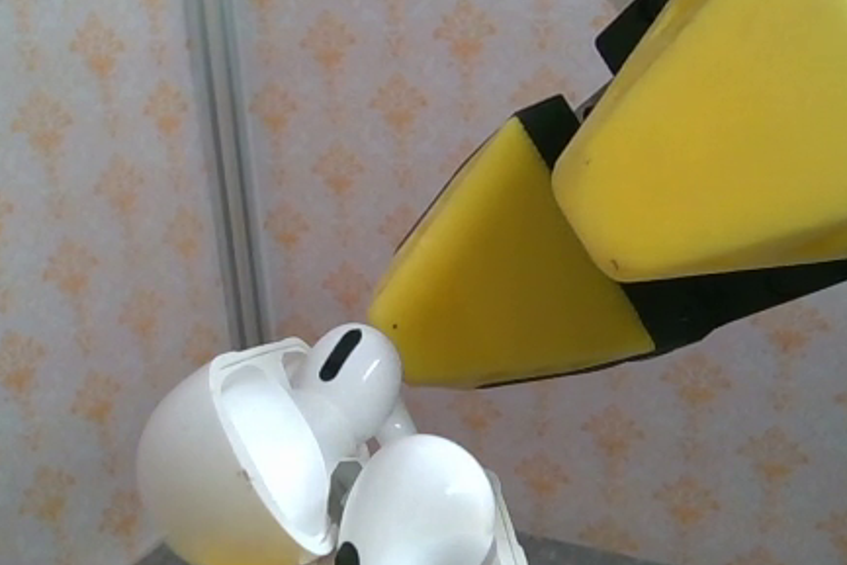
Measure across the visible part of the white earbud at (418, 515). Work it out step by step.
Real span ≈ 1.4 cm
Edge pixels: (346, 511), (494, 520)
Span in the image = √((494 - 346)² + (520 - 511)²) = 148 px
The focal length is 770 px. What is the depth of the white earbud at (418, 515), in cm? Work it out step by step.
Depth = focal length · real span / span in the image = 770 · 1.4 / 148 = 7.3 cm
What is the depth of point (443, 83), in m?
0.69
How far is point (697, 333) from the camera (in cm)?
16.6
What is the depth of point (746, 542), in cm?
70.8
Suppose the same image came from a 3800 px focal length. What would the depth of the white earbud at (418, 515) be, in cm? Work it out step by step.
Depth = focal length · real span / span in the image = 3800 · 1.4 / 148 = 35.9 cm
